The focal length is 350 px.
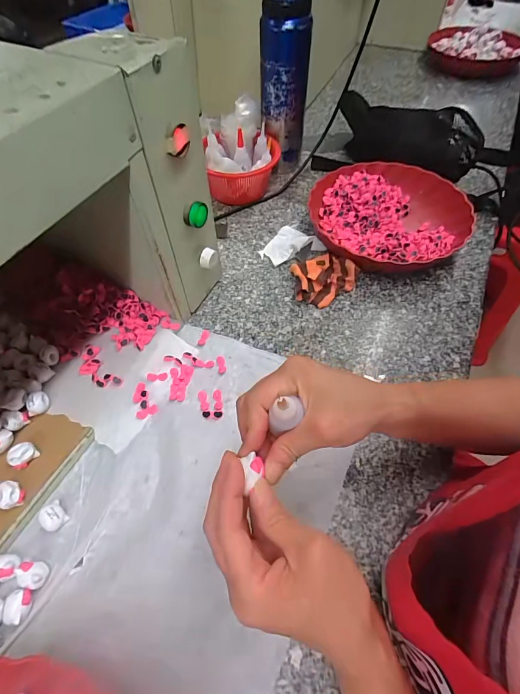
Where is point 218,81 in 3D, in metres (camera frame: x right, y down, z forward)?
(-0.083, -0.533, 0.701)

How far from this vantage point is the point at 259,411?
241 mm

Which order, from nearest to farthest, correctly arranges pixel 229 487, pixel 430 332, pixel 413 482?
pixel 229 487 → pixel 413 482 → pixel 430 332

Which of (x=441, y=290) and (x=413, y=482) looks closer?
(x=413, y=482)

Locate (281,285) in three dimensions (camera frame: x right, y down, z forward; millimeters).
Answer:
(32, -93, 527)

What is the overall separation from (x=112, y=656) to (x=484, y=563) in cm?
29.5

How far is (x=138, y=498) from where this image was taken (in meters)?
0.357

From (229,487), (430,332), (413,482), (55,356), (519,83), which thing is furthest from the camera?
(519,83)

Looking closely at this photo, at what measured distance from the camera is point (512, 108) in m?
0.825

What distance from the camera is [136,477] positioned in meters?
0.367

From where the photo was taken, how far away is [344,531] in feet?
1.125

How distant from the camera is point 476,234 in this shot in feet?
1.927

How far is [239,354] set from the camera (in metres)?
0.457

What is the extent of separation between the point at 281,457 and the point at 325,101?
0.932 m

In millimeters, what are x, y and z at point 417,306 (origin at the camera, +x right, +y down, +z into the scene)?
(225, -57, 501)

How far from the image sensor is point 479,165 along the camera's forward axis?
64.5cm

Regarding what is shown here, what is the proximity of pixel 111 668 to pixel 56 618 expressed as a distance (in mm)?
62

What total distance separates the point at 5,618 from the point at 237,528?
0.826 ft

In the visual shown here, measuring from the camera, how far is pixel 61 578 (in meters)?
0.317

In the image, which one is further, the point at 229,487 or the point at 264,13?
the point at 264,13

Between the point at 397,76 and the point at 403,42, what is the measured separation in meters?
0.277

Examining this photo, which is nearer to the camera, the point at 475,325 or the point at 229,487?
the point at 229,487

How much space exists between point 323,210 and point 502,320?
81.8 centimetres
